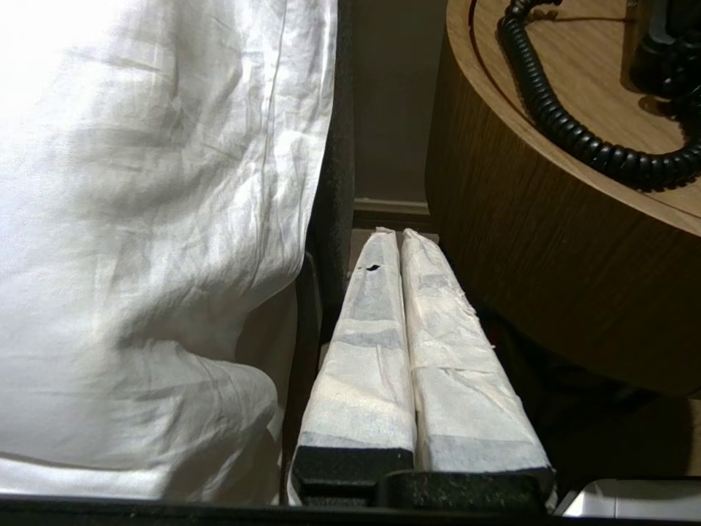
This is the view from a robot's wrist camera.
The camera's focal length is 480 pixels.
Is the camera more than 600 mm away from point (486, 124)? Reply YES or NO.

NO

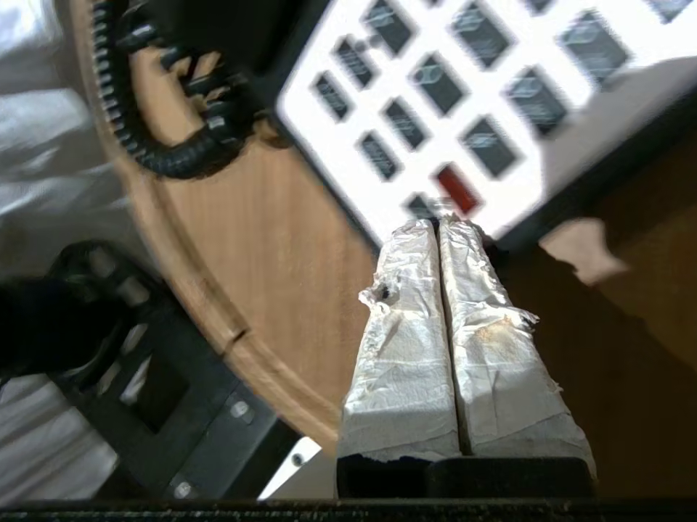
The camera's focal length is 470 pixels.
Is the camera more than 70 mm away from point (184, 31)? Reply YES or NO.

YES

